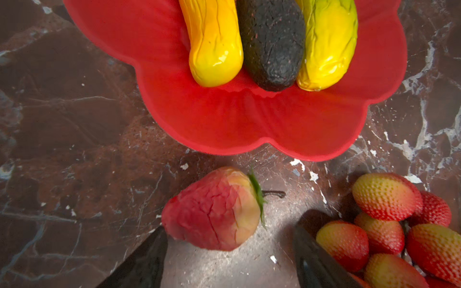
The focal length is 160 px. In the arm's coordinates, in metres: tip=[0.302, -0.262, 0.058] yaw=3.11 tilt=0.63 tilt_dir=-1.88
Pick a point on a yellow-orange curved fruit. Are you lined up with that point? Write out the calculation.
Yellow-orange curved fruit: at (210, 16)
Where the gripper would land, going straight down: (227, 235)
Error right in the picture ≈ -0.012 m
Error up in the picture ≈ 0.133 m
Picture right, in the arm's axes = (cos(yaw), sin(yaw)) = (cos(3.11), sin(3.11)) = (-1.000, 0.032)
Picture up, in the arm's axes = (-sin(yaw), cos(yaw)) = (-0.032, -1.000)
Move = error right × picture right + error up × picture up = -0.012 × (-1.000, 0.032) + 0.133 × (-0.032, -1.000) = (0.008, -0.133) m
Target = tip + move = (0.302, -0.262) + (0.008, -0.133) = (0.310, -0.395) m
Length of the move = √(0.008² + (-0.133)²) = 0.133 m
Lined up (within 0.02 m)? 0.133 ≥ 0.02, so no
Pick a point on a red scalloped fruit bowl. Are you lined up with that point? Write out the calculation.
Red scalloped fruit bowl: at (229, 118)
Where the gripper would land, going straight down: (227, 235)
Error right in the picture ≈ 0.006 m
Error up in the picture ≈ 0.071 m
Picture right, in the arm's axes = (cos(yaw), sin(yaw)) = (cos(3.11), sin(3.11)) = (-1.000, 0.032)
Picture up, in the arm's axes = (-sin(yaw), cos(yaw)) = (-0.032, -1.000)
Move = error right × picture right + error up × picture up = 0.006 × (-1.000, 0.032) + 0.071 × (-0.032, -1.000) = (-0.008, -0.071) m
Target = tip + move = (0.302, -0.262) + (-0.008, -0.071) = (0.294, -0.333) m
Length of the move = √((-0.008)² + (-0.071)²) = 0.071 m
Lined up (within 0.02 m)? 0.071 ≥ 0.02, so no
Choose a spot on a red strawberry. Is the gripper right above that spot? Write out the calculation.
Red strawberry: at (389, 272)
Where the gripper would land, going straight down: (227, 235)
Error right in the picture ≈ 0.118 m
Error up in the picture ≈ -0.032 m
Picture right, in the arm's axes = (cos(yaw), sin(yaw)) = (cos(3.11), sin(3.11)) = (-1.000, 0.032)
Picture up, in the arm's axes = (-sin(yaw), cos(yaw)) = (-0.032, -1.000)
Move = error right × picture right + error up × picture up = 0.118 × (-1.000, 0.032) + (-0.032) × (-0.032, -1.000) = (-0.117, 0.036) m
Target = tip + move = (0.302, -0.262) + (-0.117, 0.036) = (0.185, -0.226) m
Length of the move = √((-0.117)² + 0.036²) = 0.122 m
Lined up (within 0.02 m)? 0.122 ≥ 0.02, so no
